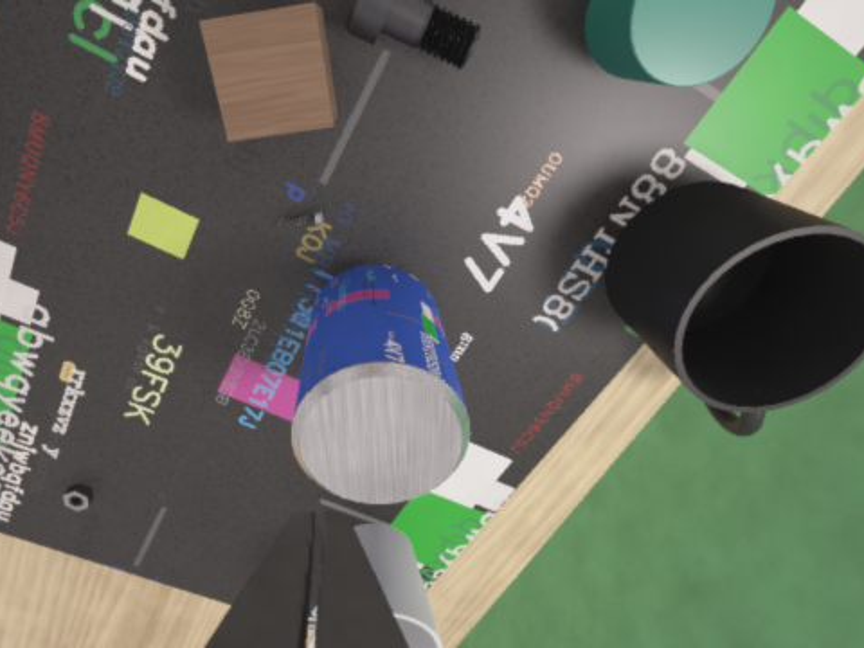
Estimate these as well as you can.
1. Would a 3 inches advance of the TCP along its approach vector fall short of the bolt at column 414, row 27? (Y/N)
Y
2. Find the depth of the cylinder at column 674, row 38. Report lengths in inches.
8.2
3. How far is the bolt at column 303, row 218 from the end of the gripper fingers in inches?
7.2
